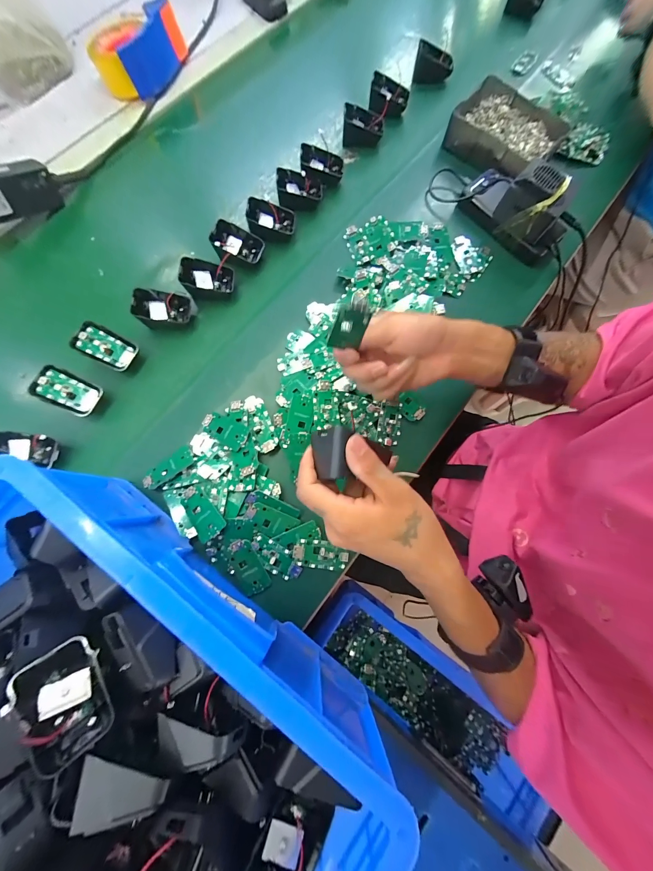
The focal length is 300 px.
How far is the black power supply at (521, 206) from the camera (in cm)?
42.6
